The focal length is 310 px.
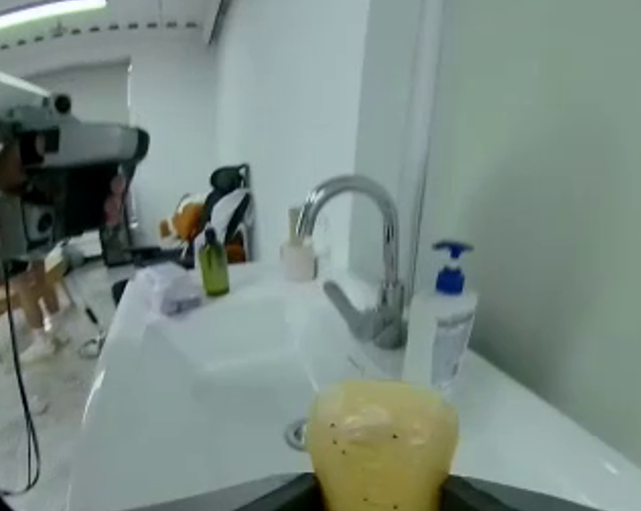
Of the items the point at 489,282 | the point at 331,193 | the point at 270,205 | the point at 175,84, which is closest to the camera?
the point at 331,193

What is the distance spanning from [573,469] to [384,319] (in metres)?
0.327

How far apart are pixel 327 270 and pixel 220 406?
428mm

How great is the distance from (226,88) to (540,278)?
117.28 inches

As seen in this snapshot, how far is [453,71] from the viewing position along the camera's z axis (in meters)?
0.617

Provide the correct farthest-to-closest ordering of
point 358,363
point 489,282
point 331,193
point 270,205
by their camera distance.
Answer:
point 270,205
point 489,282
point 358,363
point 331,193

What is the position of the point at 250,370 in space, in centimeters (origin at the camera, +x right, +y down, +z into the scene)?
(-15.9, 24.3, 64.0)

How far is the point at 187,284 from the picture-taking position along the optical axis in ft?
2.154

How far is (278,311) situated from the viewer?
28.17 inches

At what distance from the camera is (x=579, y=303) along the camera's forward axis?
0.376m

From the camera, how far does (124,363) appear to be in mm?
460

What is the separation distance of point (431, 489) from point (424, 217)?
725mm

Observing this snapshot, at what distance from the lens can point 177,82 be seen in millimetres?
3807

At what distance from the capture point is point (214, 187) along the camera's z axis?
1960mm

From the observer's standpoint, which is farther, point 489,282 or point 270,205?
point 270,205

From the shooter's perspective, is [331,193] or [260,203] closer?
[331,193]

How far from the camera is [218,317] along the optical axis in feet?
2.157

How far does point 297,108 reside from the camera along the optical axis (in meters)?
1.001

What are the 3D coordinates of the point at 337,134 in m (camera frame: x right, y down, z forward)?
(0.035, -0.290, 0.745)

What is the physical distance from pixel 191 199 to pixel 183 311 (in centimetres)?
274.6

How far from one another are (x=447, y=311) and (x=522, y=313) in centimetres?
28.8

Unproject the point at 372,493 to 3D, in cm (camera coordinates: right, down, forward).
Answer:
(1.3, 6.8, 7.0)

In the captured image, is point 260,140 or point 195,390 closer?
point 195,390
